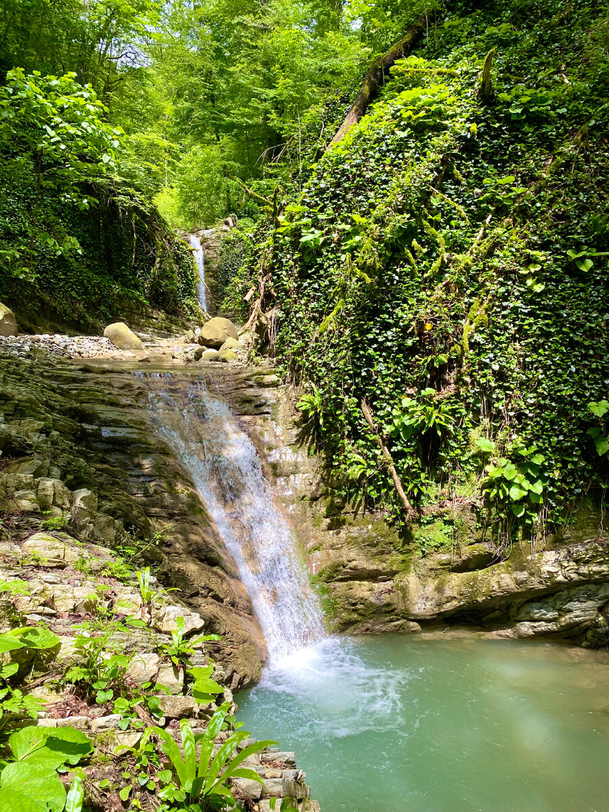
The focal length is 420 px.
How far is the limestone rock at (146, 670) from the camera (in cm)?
247.5
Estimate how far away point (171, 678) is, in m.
2.583
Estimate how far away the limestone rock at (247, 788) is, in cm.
221.1
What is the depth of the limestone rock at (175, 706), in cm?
239.6
